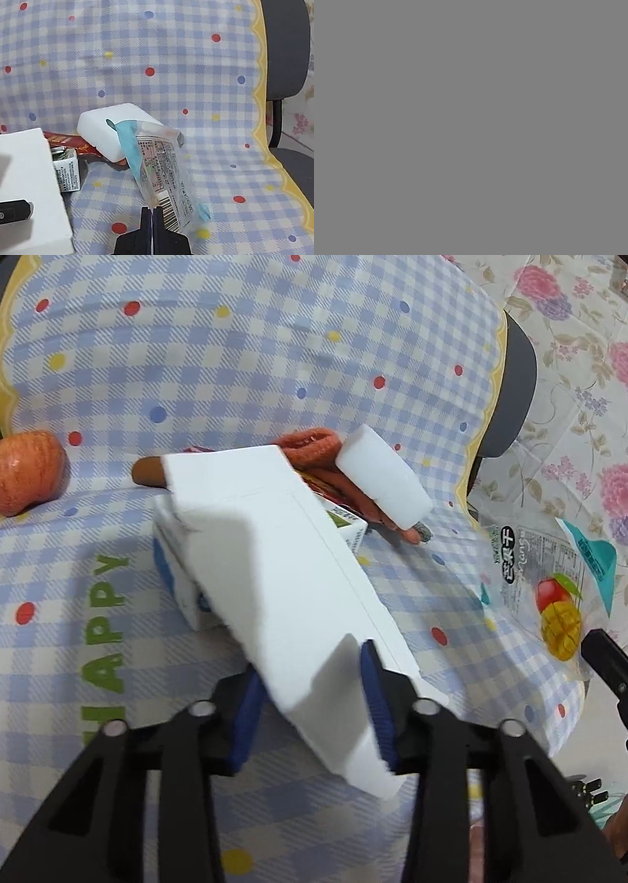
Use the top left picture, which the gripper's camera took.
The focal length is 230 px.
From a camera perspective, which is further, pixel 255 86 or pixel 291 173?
pixel 255 86

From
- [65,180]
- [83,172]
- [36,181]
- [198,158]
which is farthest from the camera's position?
[198,158]

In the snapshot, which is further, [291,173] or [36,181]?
[291,173]

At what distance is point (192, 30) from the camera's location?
37.1 cm

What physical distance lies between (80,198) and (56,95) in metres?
0.205

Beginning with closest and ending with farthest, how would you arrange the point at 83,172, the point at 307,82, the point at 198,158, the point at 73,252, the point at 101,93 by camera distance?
the point at 73,252, the point at 83,172, the point at 198,158, the point at 101,93, the point at 307,82

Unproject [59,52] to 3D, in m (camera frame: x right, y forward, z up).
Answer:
(-0.159, 0.351, 0.129)

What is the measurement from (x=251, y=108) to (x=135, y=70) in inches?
8.54

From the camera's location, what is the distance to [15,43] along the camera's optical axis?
0.332 m

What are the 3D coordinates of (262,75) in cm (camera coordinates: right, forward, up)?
(19.2, 38.9, 10.0)

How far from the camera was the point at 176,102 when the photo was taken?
1.322 feet

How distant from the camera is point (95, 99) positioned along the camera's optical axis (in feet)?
1.272

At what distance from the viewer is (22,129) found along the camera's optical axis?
15.47 inches

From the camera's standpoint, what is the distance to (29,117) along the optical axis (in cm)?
38.0

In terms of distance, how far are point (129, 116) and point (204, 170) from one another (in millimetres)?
131

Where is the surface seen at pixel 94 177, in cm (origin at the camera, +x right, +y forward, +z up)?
(-7.9, 28.5, -6.3)

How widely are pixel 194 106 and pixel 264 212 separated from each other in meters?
0.222

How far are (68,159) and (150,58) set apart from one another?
217 mm

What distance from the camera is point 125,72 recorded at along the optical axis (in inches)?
14.98

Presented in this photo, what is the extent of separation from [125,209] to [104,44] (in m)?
0.267

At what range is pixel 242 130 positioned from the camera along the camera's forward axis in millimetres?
406

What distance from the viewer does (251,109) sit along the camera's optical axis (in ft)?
1.325

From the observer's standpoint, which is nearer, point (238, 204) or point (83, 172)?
point (238, 204)
